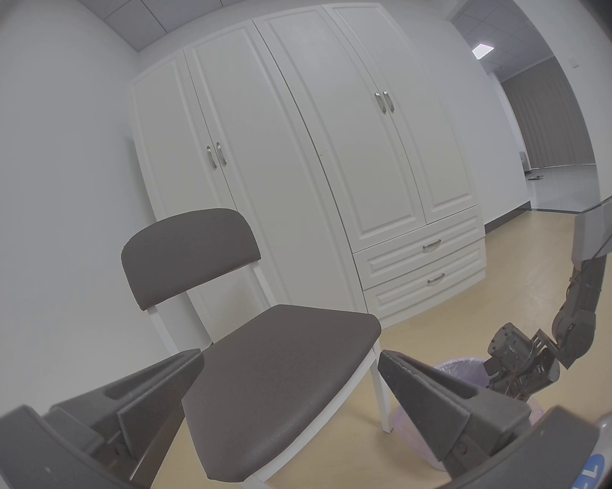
In the real scene, the spot at pixel <155, 243> and the spot at pixel <361, 94> are separated by 1.000m, point to point.
The picture puts the spot at pixel <252, 265> at a depth of 0.614m.
Relative to the camera, the spot at pixel <361, 94> sits at a depth of 0.755m.
